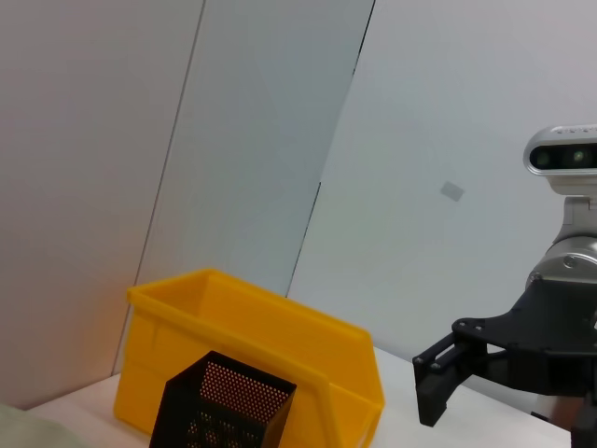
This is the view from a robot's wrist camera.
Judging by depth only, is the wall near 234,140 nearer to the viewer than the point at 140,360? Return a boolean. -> false
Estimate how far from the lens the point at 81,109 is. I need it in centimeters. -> 42.9 cm
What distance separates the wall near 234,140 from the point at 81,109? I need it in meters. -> 0.222 m
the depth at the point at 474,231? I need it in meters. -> 0.850 m
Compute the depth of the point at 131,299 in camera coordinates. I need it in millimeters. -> 464 mm
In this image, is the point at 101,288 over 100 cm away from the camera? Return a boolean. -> false
